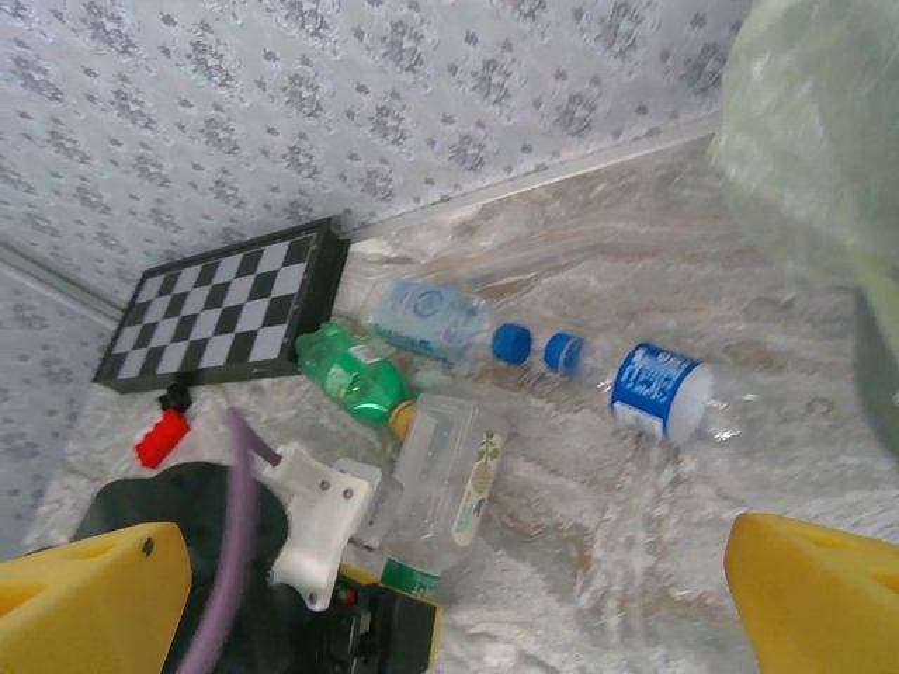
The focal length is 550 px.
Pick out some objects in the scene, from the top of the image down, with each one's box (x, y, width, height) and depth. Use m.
1. green plastic bag: [712, 0, 187, 364]; 0.134 m
2. black and white chessboard: [96, 219, 252, 174]; 0.627 m
3. clear plastic bottle: [362, 279, 170, 93]; 0.445 m
4. green plastic bottle: [296, 323, 118, 117]; 0.466 m
5. clear plastic bottle: [544, 333, 227, 114]; 0.329 m
6. clear plastic container: [382, 393, 126, 204]; 0.390 m
7. red plastic object: [135, 409, 55, 60]; 0.623 m

